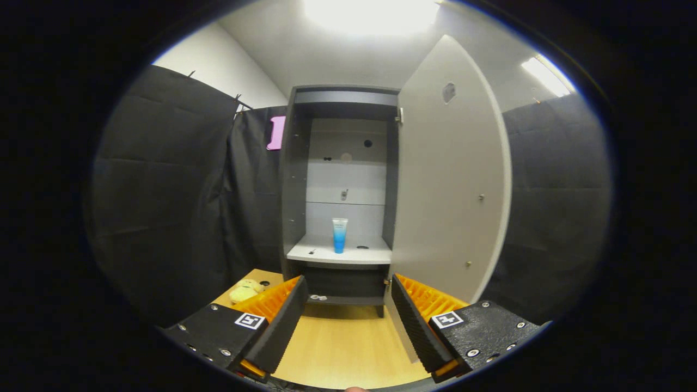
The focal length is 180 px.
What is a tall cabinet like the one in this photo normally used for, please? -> It is normally used for storing things.
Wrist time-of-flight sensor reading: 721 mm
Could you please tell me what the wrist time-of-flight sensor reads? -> The wrist time-of-flight sensor reads 721 mm.
How far off is the point at x=416, y=235 from whoever took this picture? -> 38.5 centimetres
What depth does the camera see the tall grey cabinet at x=294, y=180 at? -> 57.6 centimetres
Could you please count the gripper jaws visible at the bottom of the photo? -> There are two gripper jaws.
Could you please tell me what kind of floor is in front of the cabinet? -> The floor is a light, wood-coloured surface.
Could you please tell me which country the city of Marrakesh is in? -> Morocco
